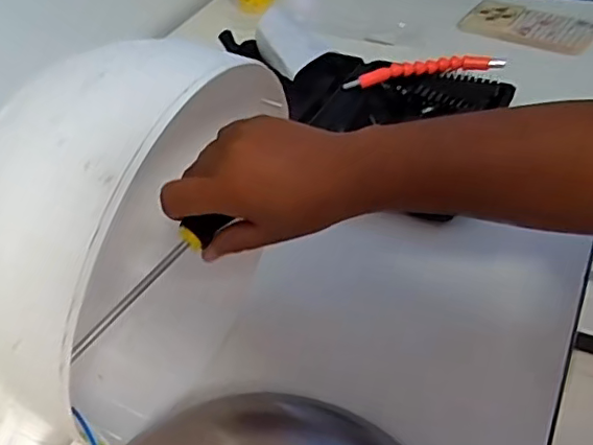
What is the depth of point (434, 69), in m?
0.641
